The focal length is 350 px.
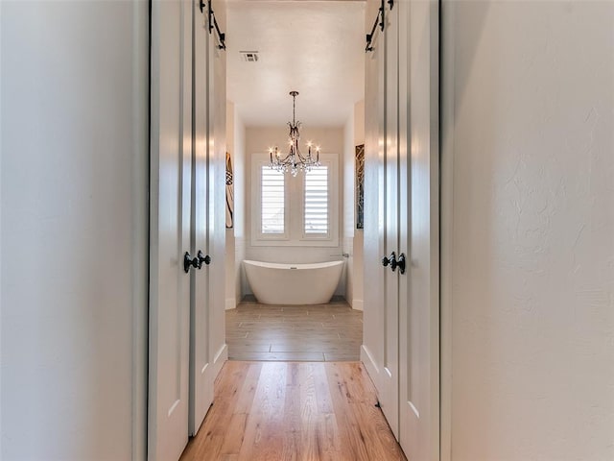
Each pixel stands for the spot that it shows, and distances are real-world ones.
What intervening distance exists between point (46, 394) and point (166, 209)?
2.35 feet

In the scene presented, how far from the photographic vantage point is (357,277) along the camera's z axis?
4.81 m

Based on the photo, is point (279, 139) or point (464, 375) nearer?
point (464, 375)

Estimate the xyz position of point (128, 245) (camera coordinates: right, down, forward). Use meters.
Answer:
(-0.60, 0.05, 1.18)

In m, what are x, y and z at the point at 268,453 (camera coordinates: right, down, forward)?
(-0.17, 0.99, 1.58)

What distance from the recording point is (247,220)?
584 centimetres

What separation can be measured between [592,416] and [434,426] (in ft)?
2.22

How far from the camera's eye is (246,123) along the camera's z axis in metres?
5.65

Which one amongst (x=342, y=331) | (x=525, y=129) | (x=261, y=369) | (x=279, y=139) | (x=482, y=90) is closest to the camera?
(x=525, y=129)

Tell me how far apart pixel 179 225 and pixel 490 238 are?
1.19 m

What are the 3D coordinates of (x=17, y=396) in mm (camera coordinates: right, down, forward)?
(-595, 341, 730)

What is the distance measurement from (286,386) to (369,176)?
149cm

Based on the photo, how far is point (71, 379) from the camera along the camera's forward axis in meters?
0.90

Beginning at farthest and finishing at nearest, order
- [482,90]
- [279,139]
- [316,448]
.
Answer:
[279,139], [316,448], [482,90]

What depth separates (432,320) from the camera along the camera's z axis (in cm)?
129

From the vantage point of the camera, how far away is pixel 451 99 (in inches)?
49.6

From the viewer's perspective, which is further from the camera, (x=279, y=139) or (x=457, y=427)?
(x=279, y=139)

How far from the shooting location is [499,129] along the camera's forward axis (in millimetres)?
996

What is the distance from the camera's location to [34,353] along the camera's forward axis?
0.77 m

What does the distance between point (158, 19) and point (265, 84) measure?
119 inches

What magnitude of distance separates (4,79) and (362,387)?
2.25 metres

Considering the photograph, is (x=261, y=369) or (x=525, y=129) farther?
(x=261, y=369)

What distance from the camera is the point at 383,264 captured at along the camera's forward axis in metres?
1.83
